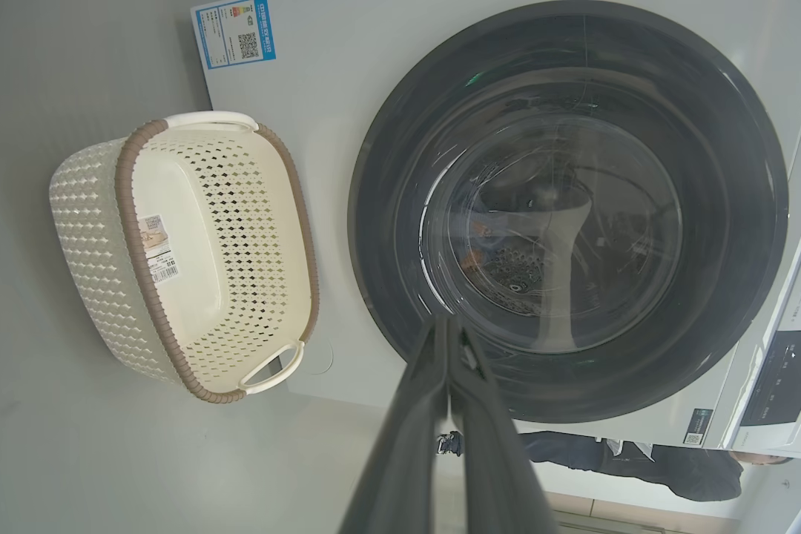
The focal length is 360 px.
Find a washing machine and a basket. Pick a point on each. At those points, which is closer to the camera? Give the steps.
Washing machine: at (579, 162), depth ≈ 38.4 cm
Basket: at (181, 217), depth ≈ 42.5 cm
Depths: 38.4 < 42.5
Closer to the camera: washing machine
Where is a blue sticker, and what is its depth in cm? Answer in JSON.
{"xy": [233, 23], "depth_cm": 37.6}
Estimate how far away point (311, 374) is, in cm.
59.7
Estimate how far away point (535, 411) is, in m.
0.431
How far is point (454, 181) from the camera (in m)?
0.413
